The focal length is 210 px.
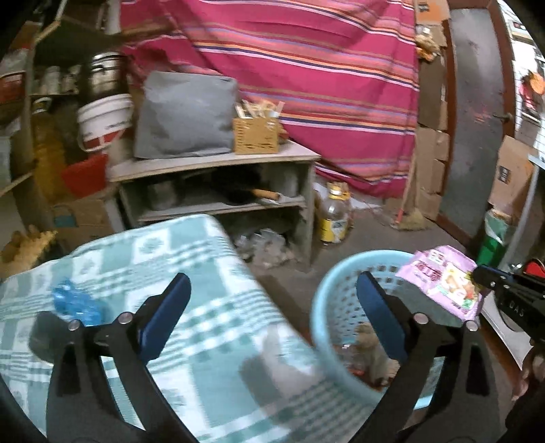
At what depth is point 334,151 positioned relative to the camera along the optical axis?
110.7 centimetres

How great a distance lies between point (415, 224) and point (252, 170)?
1.172m

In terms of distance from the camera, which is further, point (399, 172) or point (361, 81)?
point (399, 172)

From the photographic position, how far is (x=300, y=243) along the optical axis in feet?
3.162

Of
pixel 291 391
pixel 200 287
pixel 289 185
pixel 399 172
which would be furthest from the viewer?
pixel 399 172

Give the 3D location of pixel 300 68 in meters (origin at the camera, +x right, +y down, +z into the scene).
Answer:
(0.142, -0.748, 0.865)

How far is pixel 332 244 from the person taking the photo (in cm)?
113.9

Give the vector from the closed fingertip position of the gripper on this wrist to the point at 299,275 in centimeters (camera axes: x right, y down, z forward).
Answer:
(12.8, 24.2, 83.0)

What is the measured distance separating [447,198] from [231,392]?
1.718 metres

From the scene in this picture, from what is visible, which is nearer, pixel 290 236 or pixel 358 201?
pixel 290 236

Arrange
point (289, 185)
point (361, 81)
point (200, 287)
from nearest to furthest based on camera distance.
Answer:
point (200, 287), point (289, 185), point (361, 81)

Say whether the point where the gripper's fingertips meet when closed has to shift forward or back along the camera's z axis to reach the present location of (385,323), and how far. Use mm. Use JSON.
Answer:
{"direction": "back", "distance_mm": 56}

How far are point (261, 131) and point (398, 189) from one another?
119.6 centimetres

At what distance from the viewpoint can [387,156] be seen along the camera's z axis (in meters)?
1.205

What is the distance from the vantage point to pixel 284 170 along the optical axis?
811mm

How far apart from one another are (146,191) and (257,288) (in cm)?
73.8

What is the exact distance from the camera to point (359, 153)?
115.0 cm

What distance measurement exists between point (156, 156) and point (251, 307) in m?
0.812

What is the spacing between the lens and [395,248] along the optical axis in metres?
1.100

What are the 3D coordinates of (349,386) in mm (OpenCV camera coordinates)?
(69, 153, 133)

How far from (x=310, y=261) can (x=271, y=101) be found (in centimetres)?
81.8

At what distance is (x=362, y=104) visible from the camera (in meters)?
1.002

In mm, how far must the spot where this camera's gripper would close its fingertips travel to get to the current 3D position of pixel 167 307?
69

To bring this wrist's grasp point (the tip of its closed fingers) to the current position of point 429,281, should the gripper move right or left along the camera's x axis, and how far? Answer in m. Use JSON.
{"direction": "right", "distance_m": 0.190}

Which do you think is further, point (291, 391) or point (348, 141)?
point (348, 141)

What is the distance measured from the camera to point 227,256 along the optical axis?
0.336m

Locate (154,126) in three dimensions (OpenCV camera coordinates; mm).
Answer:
(-481, -367, 701)
